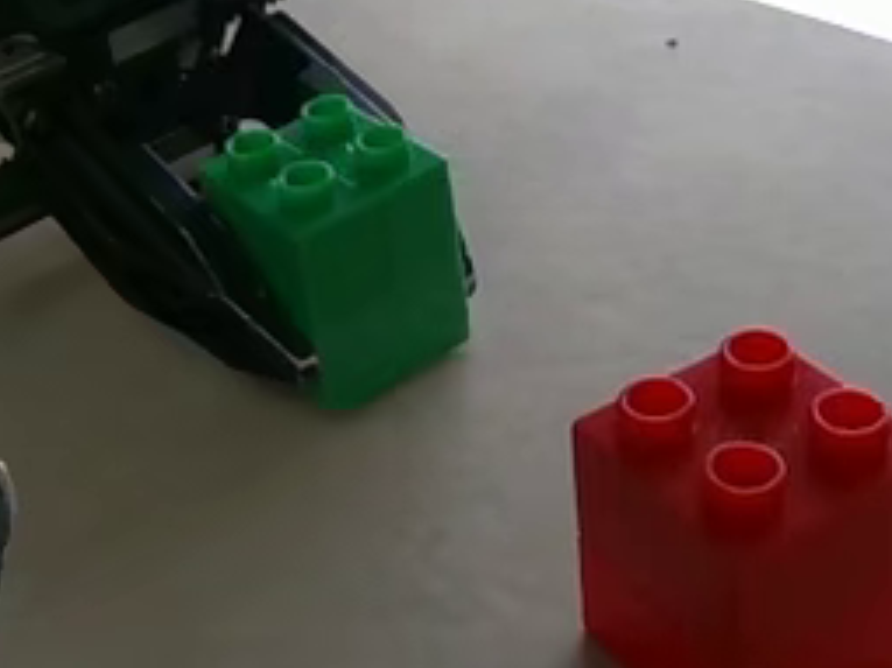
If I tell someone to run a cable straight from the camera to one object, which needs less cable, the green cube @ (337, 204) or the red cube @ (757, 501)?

the red cube

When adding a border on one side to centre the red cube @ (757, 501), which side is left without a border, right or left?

left

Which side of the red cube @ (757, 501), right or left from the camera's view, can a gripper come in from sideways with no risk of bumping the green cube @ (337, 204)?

right

